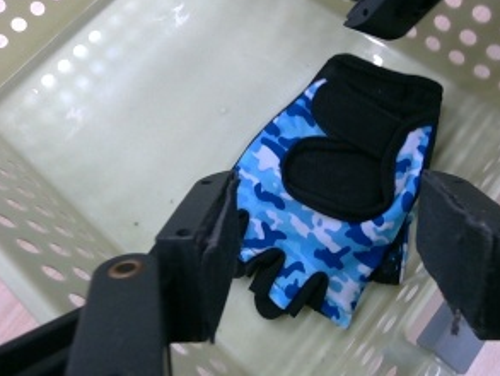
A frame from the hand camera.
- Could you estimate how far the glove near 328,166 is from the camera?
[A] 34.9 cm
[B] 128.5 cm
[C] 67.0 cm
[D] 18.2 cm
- [D]
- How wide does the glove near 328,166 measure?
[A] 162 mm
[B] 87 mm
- [B]
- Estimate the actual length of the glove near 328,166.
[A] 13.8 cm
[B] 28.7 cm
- [A]
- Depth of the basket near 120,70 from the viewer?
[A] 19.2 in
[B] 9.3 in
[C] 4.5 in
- [B]
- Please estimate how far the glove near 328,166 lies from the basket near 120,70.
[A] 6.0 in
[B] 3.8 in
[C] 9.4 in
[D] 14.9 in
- [A]
